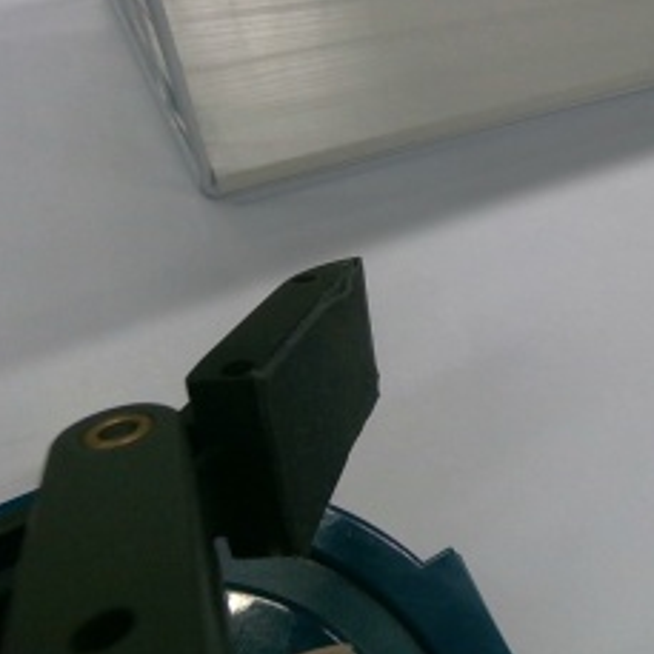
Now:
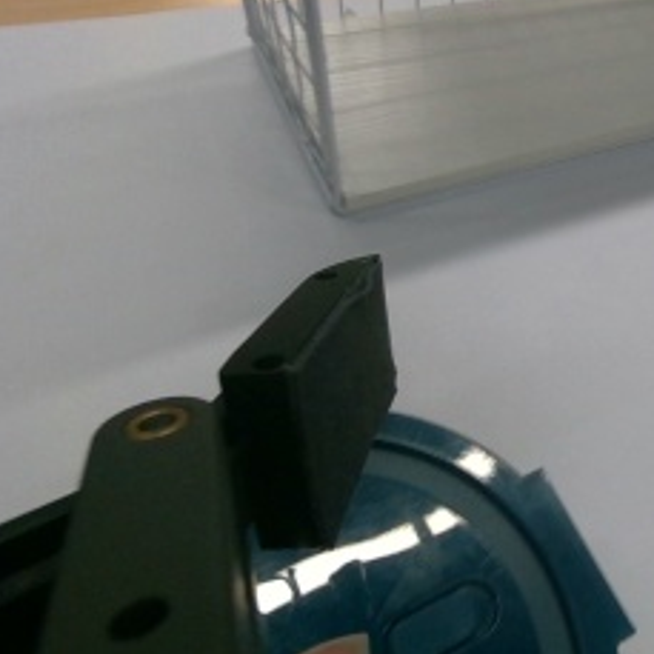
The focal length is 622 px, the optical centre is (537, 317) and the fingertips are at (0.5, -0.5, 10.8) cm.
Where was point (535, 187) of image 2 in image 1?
[458, 159]
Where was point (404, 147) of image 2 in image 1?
[292, 112]
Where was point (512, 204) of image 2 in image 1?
[430, 180]
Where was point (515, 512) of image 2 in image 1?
[411, 618]
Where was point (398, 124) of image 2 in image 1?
[286, 84]
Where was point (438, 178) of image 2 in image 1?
[336, 150]
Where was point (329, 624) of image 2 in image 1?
out of view
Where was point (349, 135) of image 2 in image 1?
[221, 98]
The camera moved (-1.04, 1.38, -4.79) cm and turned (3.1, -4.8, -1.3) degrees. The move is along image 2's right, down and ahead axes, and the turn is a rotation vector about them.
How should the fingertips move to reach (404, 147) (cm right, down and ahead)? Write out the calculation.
Match in image 1: (292, 112)
Lens distortion: small
Without the rotation = (292, 112) rotated by (-3.1, 4.8, 1.3) degrees = (358, 149)
Shift in x = 358 - 404 = -46 px
Pixels from centre = 358 - 537 = -179 px
Depth = (focal length * move right - pixels from centre * move ahead) / shift = (622 * (-1.04) - (-179) * (-4.79)) / (-46) = (-646.88 - 857.41) / (-46) = -1504.29 / (-46) = 32.7 cm
Right of the camera = (x - centre x) * depth / focal length = (404 - 537) * 32.7 / 622 = -7.0 cm
Down from the camera = (y - centre y) * depth / focal length = (147 - 317) * 32.7 / 622 = -8.9 cm
From the fingertips = (right, down, depth) - fingertips = (-7.0, -8.9, 32.7) - (0.5, -0.5, 10.8) = (-7.5, -8.4, 21.9) cm
Between the fingers? no
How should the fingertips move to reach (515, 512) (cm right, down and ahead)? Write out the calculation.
Match in image 1: (411, 618)
Lens distortion: small
Without the rotation = (411, 618) rotated by (-3.1, 4.8, 1.3) degrees = (454, 654)
Shift in y = 654 - 512 = 142 px
Pixels from centre = 654 - 317 = 337 px
Depth = (focal length * move down - pixels from centre * move ahead) / shift = (622 * 1.38 - 337 * (-4.79)) / 142 = (858.36 - (-1614.23)) / 142 = 2472.59 / 142 = 17.4 cm
Right of the camera = (x - centre x) * depth / focal length = (515 - 537) * 17.4 / 622 = -0.6 cm
Down from the camera = (y - centre y) * depth / focal length = (512 - 317) * 17.4 / 622 = 5.5 cm
From the fingertips = (right, down, depth) - fingertips = (-0.6, 5.5, 17.4) - (0.5, -0.5, 10.8) = (-1.1, 6.0, 6.6) cm
Between the fingers? no
